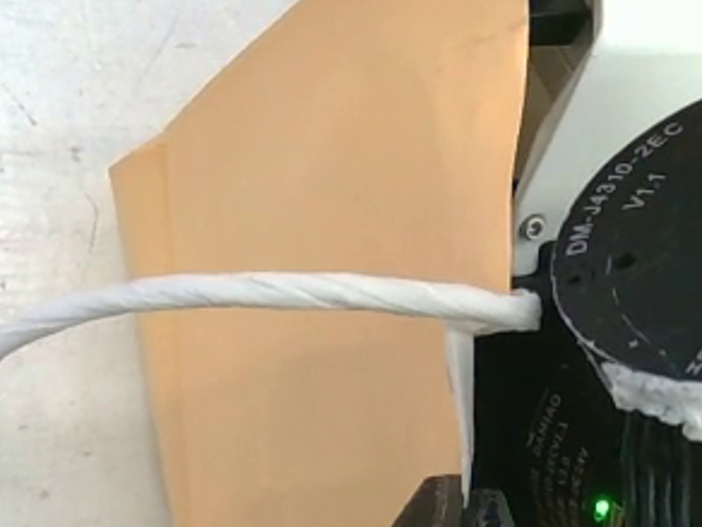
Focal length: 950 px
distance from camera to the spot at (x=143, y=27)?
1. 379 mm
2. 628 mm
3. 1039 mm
1.
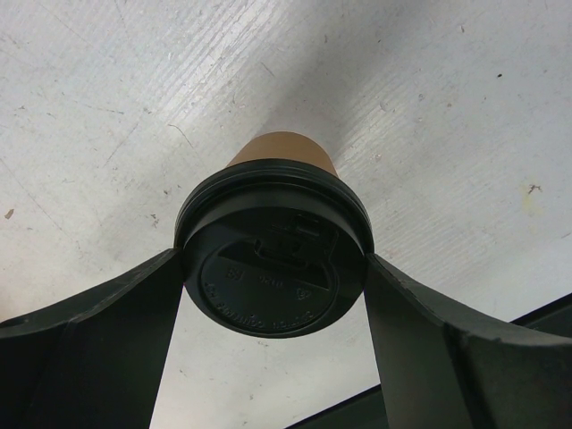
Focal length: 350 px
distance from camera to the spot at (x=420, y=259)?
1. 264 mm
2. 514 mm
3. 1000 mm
1.
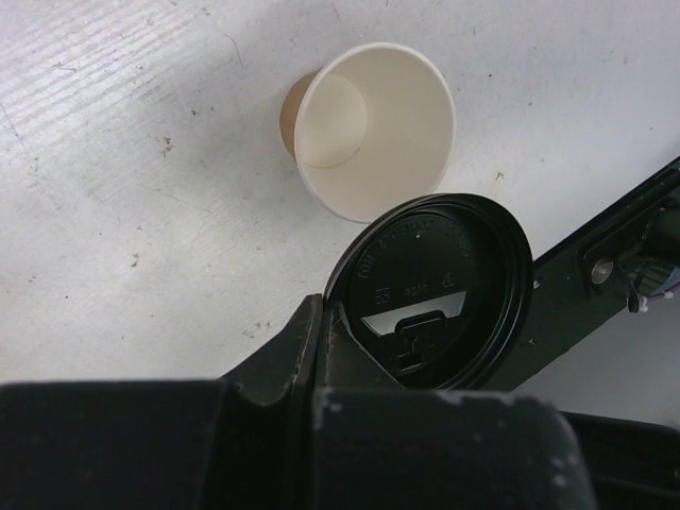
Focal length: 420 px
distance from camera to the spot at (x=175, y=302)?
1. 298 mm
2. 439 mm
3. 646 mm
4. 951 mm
1.
